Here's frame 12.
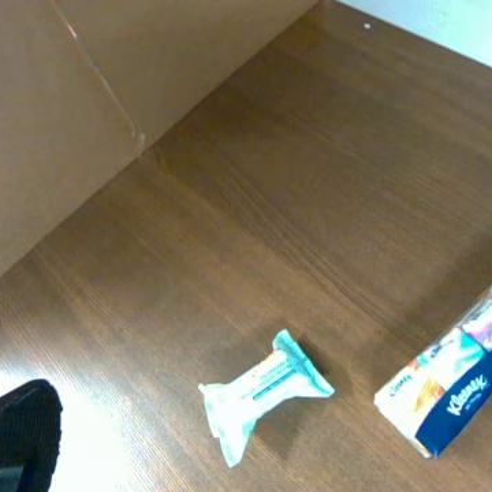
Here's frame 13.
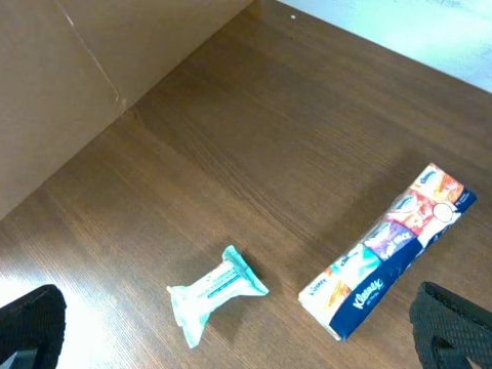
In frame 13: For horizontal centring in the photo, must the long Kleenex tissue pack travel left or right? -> left
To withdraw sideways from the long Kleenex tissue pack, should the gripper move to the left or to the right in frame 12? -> left
